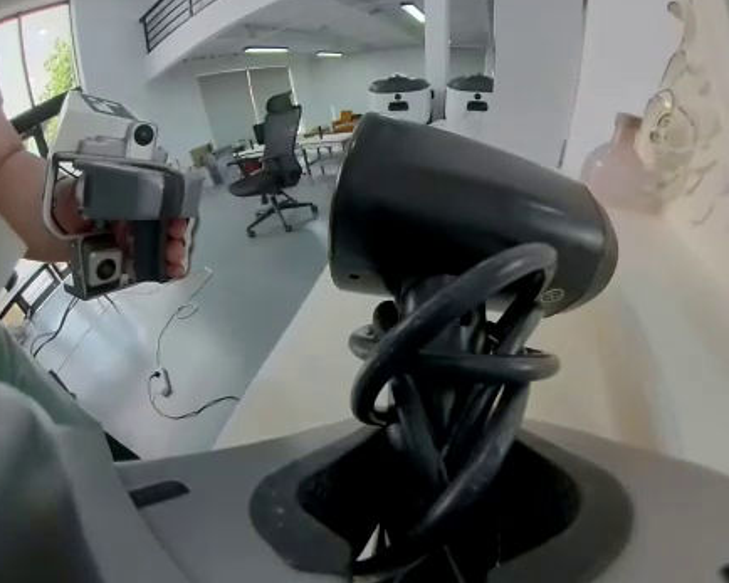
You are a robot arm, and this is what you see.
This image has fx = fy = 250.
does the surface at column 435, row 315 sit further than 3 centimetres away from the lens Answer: yep
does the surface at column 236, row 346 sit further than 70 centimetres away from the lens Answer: yep
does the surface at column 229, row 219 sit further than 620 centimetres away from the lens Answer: nope
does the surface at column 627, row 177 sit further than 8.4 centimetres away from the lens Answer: yep
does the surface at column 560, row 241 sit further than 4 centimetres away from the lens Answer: yep
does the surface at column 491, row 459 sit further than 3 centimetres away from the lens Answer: yep
